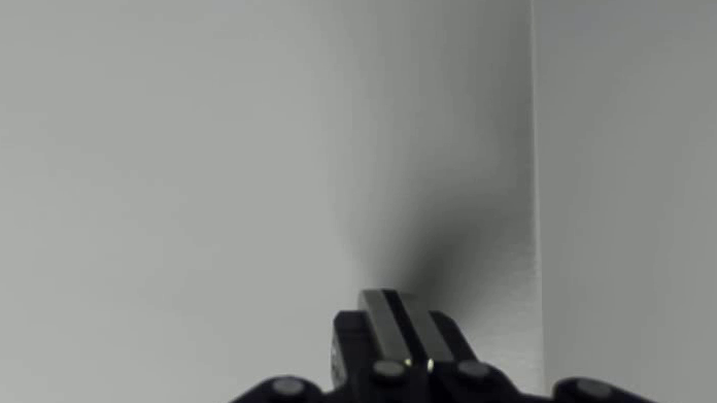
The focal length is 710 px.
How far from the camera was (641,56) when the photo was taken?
0.351 metres

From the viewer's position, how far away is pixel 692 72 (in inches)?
13.70

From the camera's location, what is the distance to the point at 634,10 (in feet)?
1.152

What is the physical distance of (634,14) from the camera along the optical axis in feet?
1.152

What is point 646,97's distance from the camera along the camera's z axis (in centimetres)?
35.1

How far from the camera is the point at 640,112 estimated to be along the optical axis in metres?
0.351

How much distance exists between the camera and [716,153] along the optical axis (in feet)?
1.130
